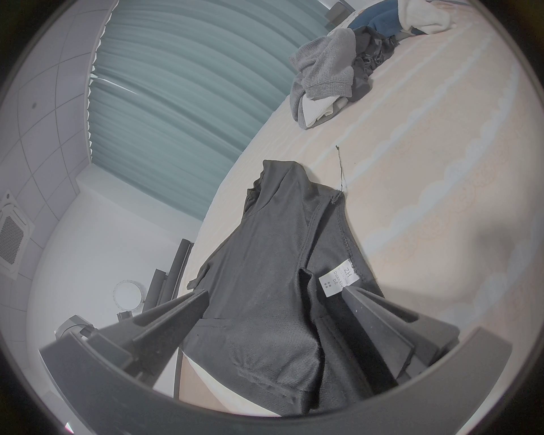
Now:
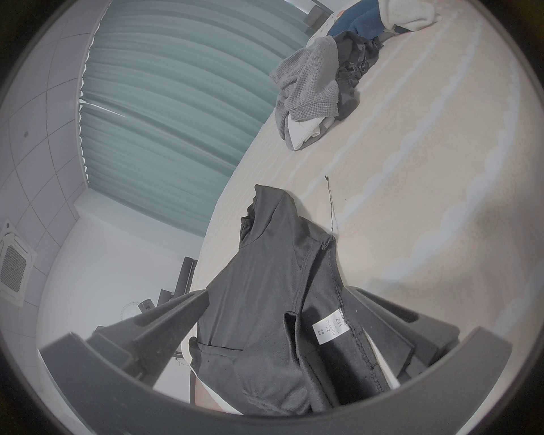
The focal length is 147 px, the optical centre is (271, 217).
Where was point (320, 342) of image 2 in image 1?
[327, 295]
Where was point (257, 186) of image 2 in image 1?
[265, 161]
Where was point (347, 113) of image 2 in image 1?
[359, 96]
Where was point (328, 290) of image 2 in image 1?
[336, 243]
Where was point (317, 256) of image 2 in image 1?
[326, 211]
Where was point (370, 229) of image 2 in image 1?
[378, 184]
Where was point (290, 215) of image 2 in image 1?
[300, 179]
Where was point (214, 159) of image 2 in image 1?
[221, 142]
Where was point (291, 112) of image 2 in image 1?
[308, 89]
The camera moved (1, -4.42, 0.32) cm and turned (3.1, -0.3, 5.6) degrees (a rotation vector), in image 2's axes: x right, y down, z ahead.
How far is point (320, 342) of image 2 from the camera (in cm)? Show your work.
Match in image 1: (327, 295)
Lens distortion: too large to triangulate
Depth by eye ≈ 10.2 cm
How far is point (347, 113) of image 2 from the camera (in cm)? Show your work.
Match in image 1: (359, 96)
Lens distortion: too large to triangulate
Depth by eye ≈ 18.8 cm
